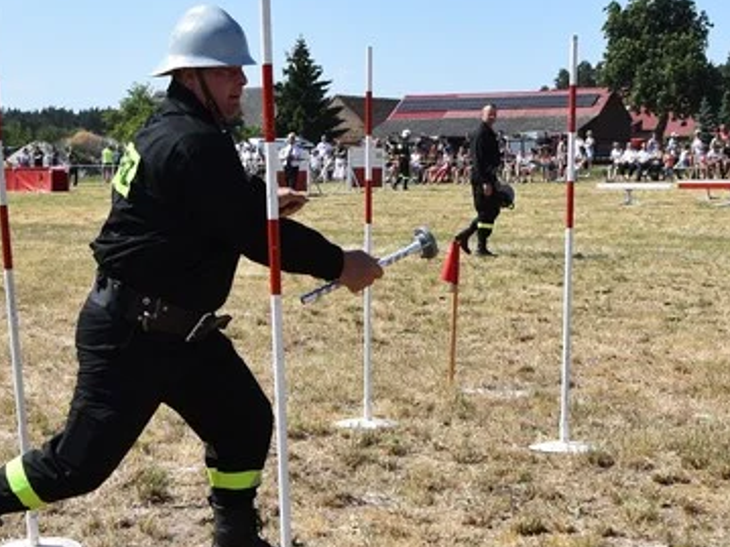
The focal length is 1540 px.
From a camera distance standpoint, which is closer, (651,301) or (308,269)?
(308,269)

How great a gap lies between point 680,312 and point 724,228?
12738 mm

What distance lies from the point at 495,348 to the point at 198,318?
7.11 meters

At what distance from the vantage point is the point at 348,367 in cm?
1157

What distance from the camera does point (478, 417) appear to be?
9.40 meters

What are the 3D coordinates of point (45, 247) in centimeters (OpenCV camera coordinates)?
(-498, -40, 2416)

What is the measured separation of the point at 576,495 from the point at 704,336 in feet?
19.3

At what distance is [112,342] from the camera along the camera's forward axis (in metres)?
5.45

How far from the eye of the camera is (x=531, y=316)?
14465mm

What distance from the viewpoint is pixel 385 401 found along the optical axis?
32.8 ft

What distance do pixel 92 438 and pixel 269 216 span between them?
1.02m

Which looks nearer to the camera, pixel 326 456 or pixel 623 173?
pixel 326 456

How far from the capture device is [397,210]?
34.6 metres

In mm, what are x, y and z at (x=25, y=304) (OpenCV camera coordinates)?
(-3501, 320, 15931)

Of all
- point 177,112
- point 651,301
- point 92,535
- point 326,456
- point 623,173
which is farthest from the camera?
point 623,173

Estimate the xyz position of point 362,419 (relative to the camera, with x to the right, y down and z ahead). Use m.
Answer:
(-0.01, 0.89, 9.27)

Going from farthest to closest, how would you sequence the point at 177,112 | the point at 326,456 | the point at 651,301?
1. the point at 651,301
2. the point at 326,456
3. the point at 177,112

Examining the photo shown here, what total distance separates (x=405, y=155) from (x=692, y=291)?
3548cm

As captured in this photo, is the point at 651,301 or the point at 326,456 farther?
the point at 651,301

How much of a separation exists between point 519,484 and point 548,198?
3185 centimetres

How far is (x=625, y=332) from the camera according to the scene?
13.2 meters

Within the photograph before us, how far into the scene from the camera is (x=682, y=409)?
962 centimetres

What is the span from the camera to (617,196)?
39.4m
